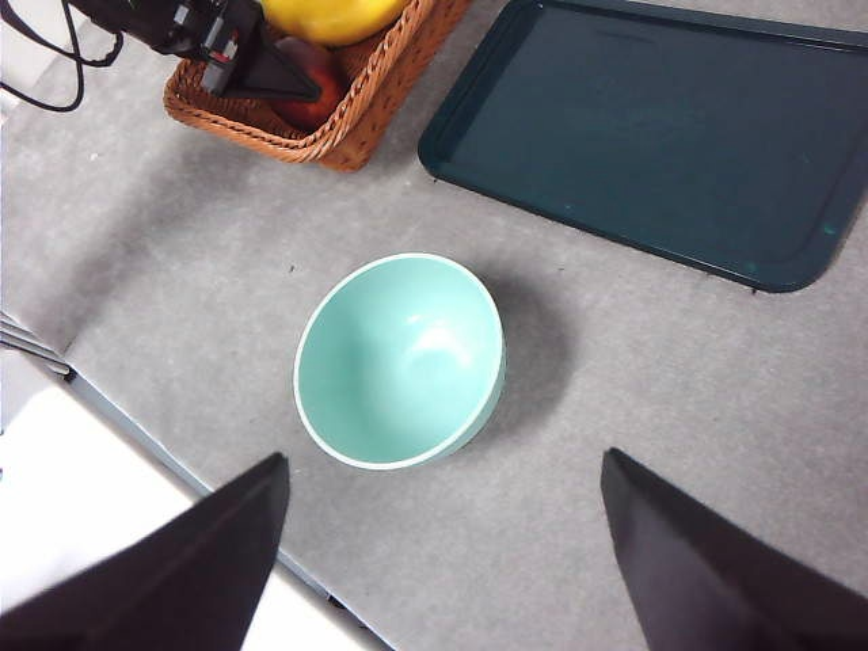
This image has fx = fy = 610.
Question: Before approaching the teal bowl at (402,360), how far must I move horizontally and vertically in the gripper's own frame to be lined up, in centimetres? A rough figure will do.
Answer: 3 left / 9 down

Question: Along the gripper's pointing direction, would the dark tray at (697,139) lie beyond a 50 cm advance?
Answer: No

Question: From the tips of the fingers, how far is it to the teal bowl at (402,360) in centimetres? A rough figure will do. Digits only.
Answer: 26

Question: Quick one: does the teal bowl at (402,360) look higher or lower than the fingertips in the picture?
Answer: Higher

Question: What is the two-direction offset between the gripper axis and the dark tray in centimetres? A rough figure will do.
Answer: 15 right / 4 up

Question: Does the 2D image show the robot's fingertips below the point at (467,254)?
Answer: Yes

